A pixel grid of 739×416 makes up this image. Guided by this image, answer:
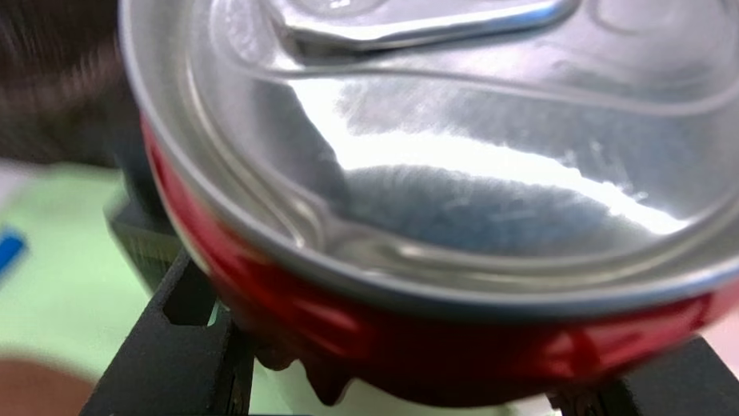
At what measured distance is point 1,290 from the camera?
33.3cm

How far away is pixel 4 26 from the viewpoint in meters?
0.501

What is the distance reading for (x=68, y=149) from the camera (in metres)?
0.349

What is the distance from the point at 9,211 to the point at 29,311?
0.371ft

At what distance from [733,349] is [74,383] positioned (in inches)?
12.96

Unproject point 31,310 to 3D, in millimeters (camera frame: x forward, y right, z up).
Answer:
(320, -214, -65)

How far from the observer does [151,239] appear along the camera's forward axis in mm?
210

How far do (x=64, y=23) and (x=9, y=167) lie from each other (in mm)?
155

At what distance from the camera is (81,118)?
0.320 metres

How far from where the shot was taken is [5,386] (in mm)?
230

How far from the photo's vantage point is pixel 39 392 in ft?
0.758

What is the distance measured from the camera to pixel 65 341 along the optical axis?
0.990ft

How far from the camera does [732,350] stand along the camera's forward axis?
27.4cm

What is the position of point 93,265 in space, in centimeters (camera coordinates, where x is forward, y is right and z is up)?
(34.3, -18.6, -3.9)

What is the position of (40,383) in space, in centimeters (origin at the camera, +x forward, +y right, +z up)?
(23.7, -15.3, -8.2)
